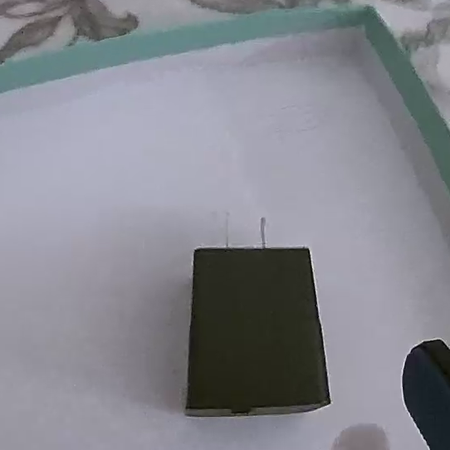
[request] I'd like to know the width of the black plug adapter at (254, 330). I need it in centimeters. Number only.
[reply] 3.9
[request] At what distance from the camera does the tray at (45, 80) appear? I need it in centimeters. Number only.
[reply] 19.8
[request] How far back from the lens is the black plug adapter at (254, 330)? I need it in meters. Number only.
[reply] 0.144
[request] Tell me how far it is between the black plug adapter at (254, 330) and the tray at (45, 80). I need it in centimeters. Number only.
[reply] 12.7
